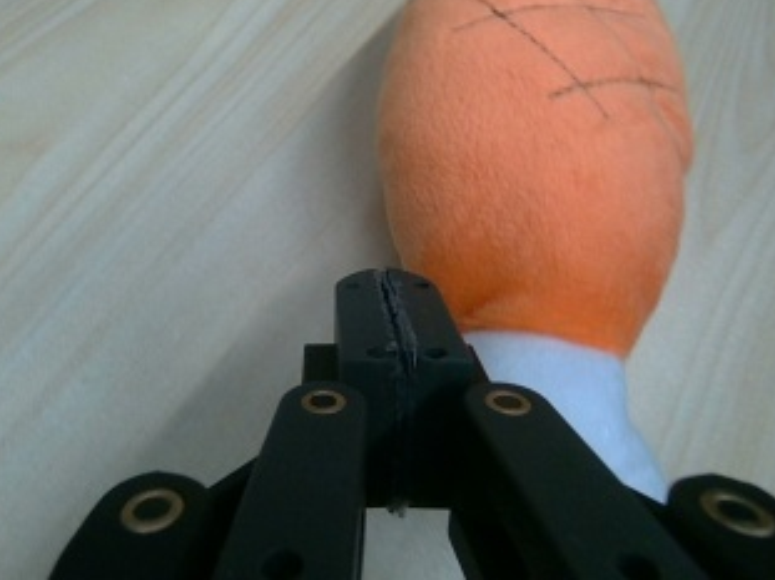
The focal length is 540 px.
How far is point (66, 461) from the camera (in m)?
0.12
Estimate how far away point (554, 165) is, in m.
0.12
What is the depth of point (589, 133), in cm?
12.0
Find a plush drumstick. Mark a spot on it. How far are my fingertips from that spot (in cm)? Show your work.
Where the fingertips would meet: at (380, 317), depth ≈ 11.4 cm
Plush drumstick: at (537, 143), depth ≈ 12.0 cm
Forward = object depth - fingertip depth = 12.0 - 11.4 = 0.6 cm
Right of the fingertips ≈ 3.6 cm
Down from the fingertips ≈ -3.8 cm
Straight-line distance = √(forward² + right² + down²) = √(0.6² + 3.6² + (-3.8)²) = 5.3 cm
